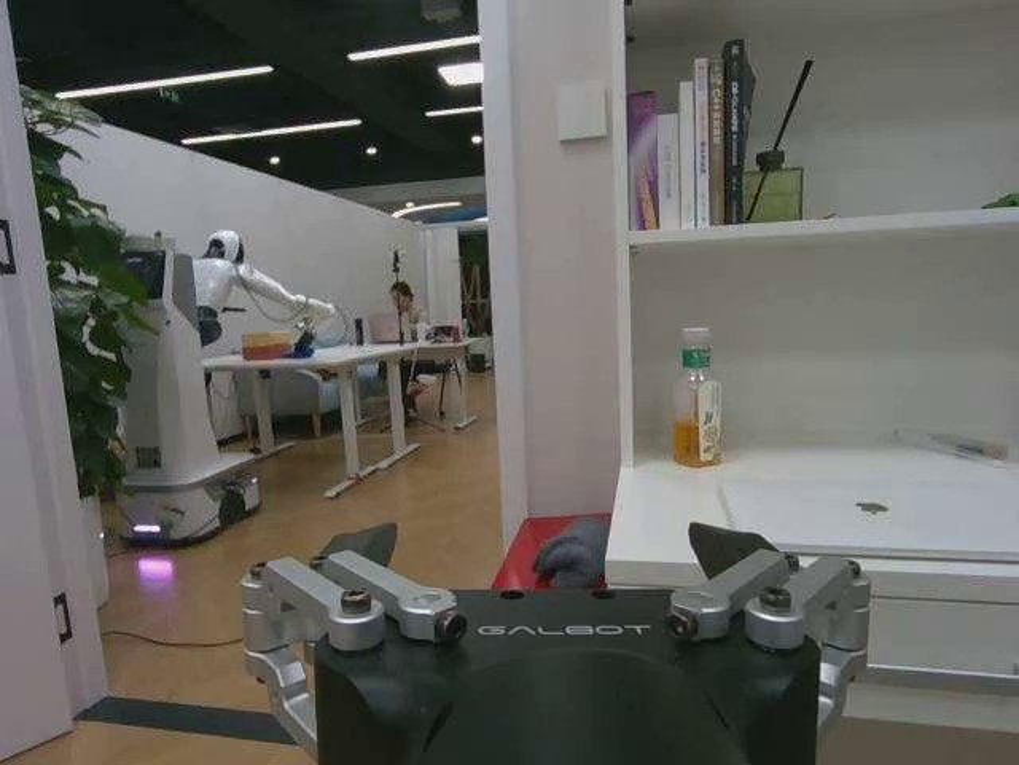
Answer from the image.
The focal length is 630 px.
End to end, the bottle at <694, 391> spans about 19.9 cm.
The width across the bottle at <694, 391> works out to 6.3 cm.
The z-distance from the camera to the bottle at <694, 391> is 89.8 cm.
